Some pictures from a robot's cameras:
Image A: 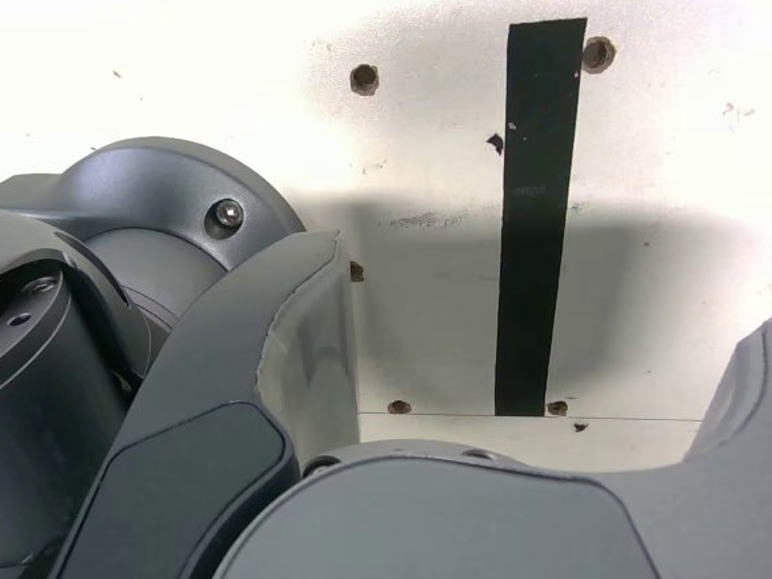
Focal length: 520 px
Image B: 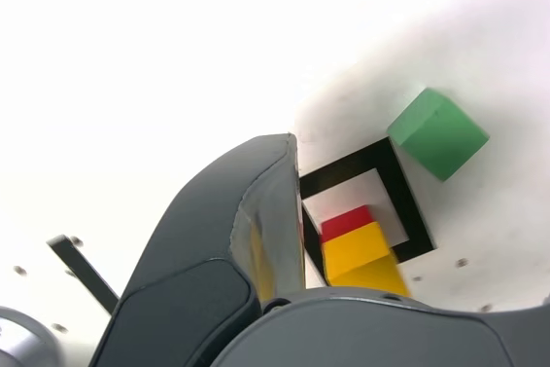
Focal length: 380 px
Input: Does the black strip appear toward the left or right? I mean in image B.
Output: left
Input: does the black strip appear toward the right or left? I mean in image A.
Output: right
